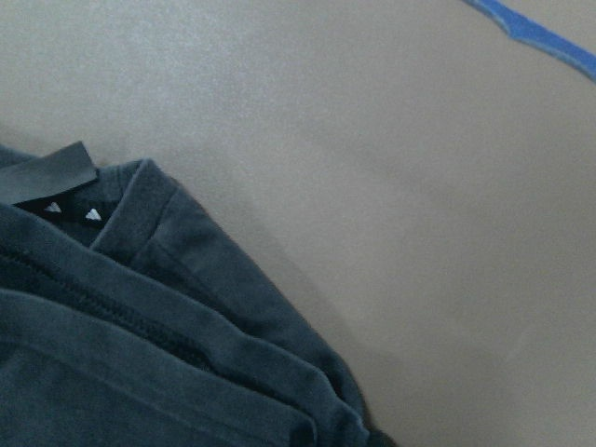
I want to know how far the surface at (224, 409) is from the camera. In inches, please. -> The camera sees the surface at (224, 409) at a depth of 6.4 inches.
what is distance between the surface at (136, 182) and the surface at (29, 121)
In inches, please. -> A straight line from the surface at (136, 182) to the surface at (29, 121) would be 2.2 inches long.
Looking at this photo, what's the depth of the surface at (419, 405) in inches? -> The surface at (419, 405) has a depth from the camera of 6.1 inches.
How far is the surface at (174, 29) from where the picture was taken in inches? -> Along the camera's viewing axis, the surface at (174, 29) is 6.9 inches out.
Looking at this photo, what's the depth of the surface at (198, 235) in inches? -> The estimated depth of the surface at (198, 235) from the camera is 6.9 inches.
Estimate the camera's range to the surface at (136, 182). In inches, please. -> From the viewpoint of this photo, the surface at (136, 182) is 6.8 inches away.
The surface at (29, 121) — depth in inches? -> The estimated depth of the surface at (29, 121) from the camera is 7.2 inches.
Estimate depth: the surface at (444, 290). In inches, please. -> From the viewpoint of this photo, the surface at (444, 290) is 6.1 inches away.
